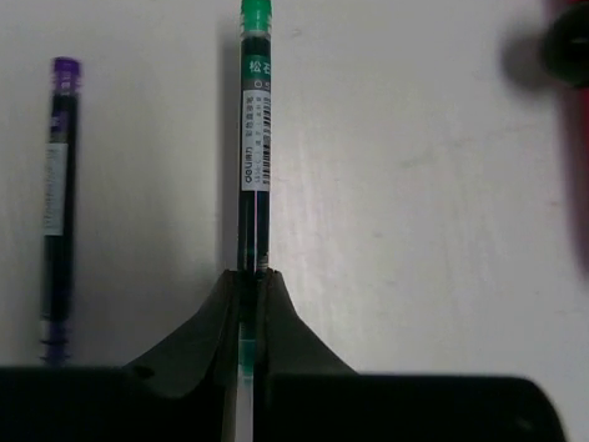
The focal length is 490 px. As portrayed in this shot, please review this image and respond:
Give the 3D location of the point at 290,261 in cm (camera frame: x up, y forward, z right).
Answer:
(-1.4, 17.3, -0.2)

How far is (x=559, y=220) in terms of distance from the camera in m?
0.194

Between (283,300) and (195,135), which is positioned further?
(195,135)

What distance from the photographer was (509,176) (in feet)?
0.625

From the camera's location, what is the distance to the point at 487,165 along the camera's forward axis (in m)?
0.189

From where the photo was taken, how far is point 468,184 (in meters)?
0.187

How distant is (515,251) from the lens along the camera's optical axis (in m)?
0.190

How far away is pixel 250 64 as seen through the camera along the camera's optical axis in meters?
0.144

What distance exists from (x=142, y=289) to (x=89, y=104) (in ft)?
0.213

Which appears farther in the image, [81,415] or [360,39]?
[360,39]

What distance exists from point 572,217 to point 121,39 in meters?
0.181

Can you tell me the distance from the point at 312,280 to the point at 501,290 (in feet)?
0.242

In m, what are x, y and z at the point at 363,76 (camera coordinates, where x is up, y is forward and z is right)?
(0.053, 0.181, 0.025)

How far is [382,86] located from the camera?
7.16 inches

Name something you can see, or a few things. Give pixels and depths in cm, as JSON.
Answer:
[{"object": "glossy black knob", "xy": [588, 41], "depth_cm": 16.4}]

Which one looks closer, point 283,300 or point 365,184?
point 283,300

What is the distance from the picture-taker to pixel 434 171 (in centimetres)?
18.5

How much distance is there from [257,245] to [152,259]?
44 millimetres
